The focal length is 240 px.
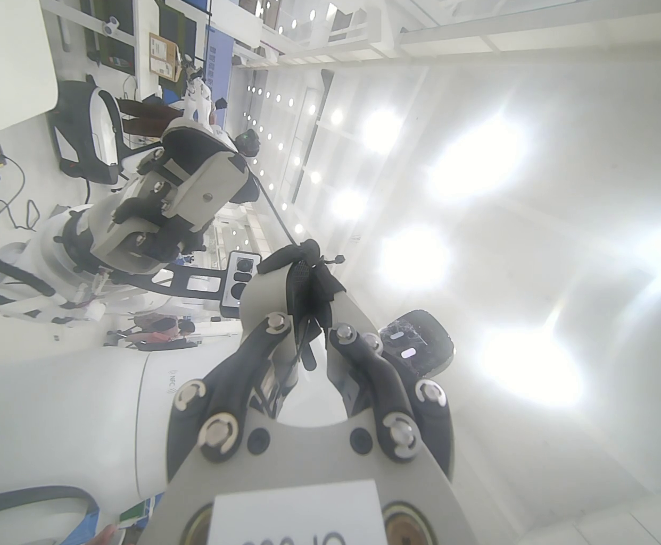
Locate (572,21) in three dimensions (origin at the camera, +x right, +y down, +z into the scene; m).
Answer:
(1.394, -1.457, 1.467)

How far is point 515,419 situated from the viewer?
226.5 centimetres

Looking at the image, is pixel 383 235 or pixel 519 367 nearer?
pixel 519 367

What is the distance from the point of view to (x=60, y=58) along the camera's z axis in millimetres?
1720

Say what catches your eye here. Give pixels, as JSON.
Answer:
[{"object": "strap", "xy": [278, 212]}]

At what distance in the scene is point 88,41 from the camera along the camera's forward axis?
2.01 metres

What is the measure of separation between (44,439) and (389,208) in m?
3.58

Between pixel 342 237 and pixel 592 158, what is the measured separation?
9.952 feet

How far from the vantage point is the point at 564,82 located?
2.02 meters

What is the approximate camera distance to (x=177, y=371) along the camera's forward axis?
1.013ft

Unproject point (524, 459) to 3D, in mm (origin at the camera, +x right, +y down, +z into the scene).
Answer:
(1707, 1654, 2223)

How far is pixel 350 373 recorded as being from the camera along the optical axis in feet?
0.29

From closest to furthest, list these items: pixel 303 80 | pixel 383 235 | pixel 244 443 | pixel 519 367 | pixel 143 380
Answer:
pixel 244 443 → pixel 143 380 → pixel 519 367 → pixel 383 235 → pixel 303 80

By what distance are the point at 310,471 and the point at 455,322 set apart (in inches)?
123.00

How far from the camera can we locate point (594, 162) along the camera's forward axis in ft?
6.34

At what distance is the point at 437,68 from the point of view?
8.829ft

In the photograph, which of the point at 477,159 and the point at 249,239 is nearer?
the point at 477,159

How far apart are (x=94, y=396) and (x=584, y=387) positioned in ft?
8.56
